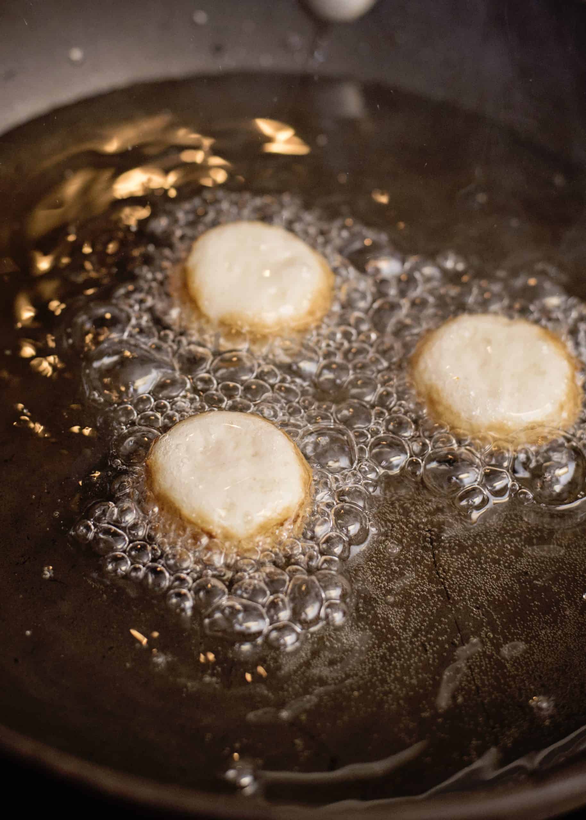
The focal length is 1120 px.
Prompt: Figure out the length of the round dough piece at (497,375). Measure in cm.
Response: about 5.5cm

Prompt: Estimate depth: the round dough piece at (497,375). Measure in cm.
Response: about 35.9cm

